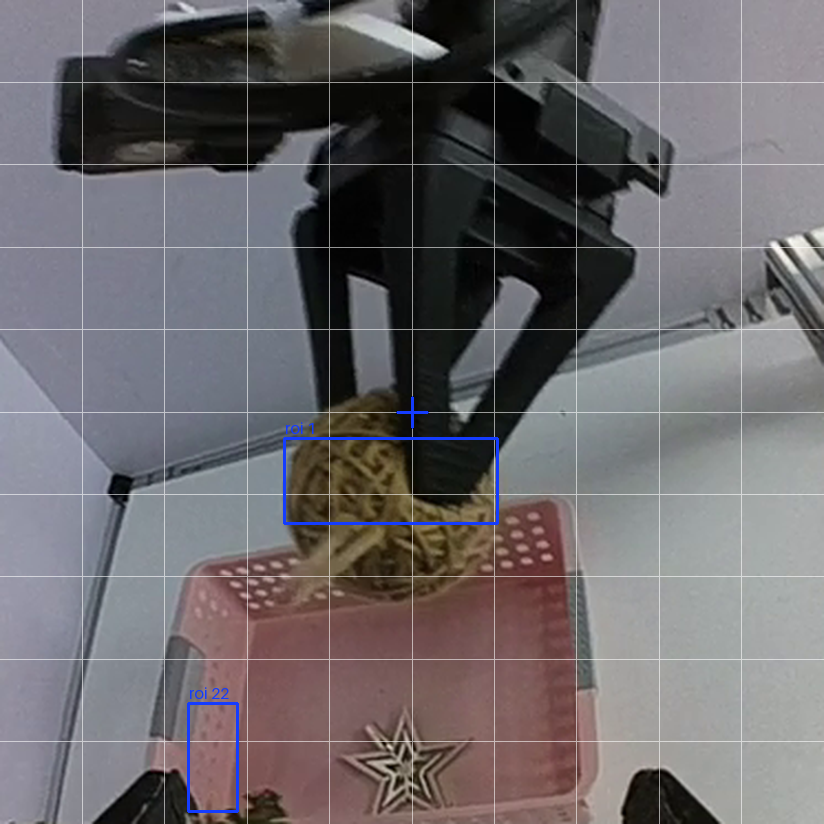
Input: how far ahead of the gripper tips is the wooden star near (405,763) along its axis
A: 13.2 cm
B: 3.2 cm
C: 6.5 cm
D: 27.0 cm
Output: D
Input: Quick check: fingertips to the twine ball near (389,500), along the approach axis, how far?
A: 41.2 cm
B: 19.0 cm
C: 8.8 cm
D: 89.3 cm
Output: C
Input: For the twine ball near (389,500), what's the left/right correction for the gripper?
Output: Left by 0.5 cm.
